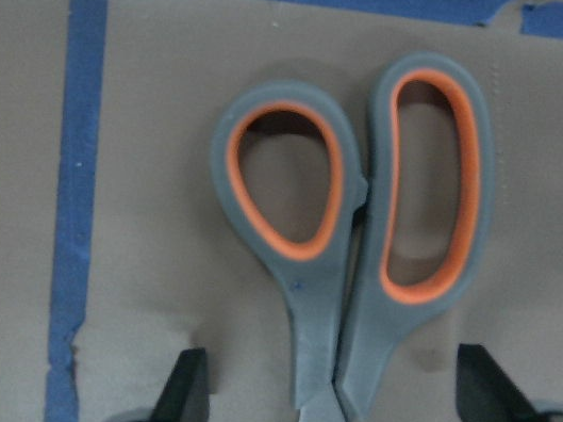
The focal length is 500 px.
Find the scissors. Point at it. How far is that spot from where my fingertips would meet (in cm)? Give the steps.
Where the fingertips would meet: at (329, 366), depth: about 16.0 cm
Scissors: at (344, 347), depth: about 14.2 cm
Forward = object depth - fingertip depth = 14.2 - 16.0 = -1.8 cm
Right of the fingertips: about 0.3 cm
Down from the fingertips: about -1.2 cm
Straight-line distance = sqrt(forward^2 + right^2 + down^2) = sqrt((-1.8)^2 + 0.3^2 + (-1.2)^2) = 2.2 cm
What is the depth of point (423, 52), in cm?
13.7
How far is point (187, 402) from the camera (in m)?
0.123
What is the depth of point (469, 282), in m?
0.148
